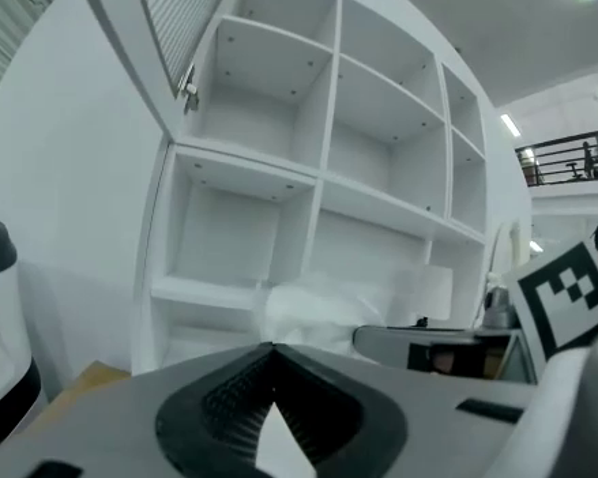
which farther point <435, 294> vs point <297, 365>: point <435, 294>
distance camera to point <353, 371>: 77 millimetres
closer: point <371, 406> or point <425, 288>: point <371, 406>
